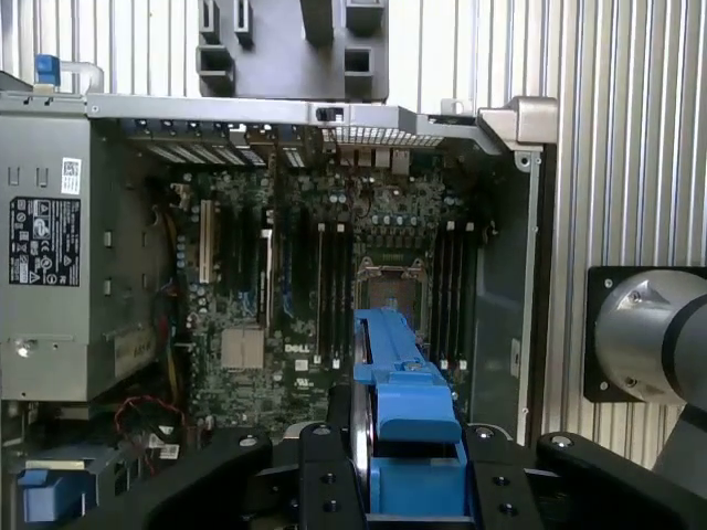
<question>camera to the motherboard at (333, 287) distance pls
A: 42 inches B: 19 inches C: 28 inches</question>
<answer>B</answer>
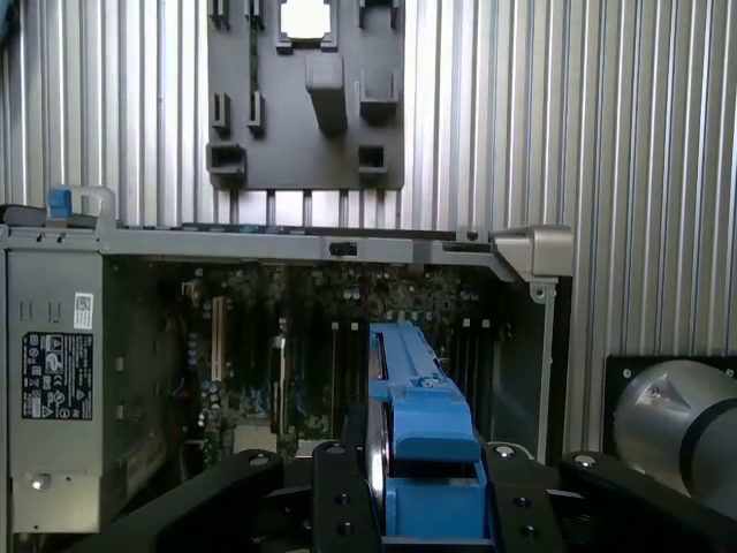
<question>camera to the disk at (420, 438) distance pls
A: 4 inches B: 7 inches C: 2 inches</question>
<answer>A</answer>
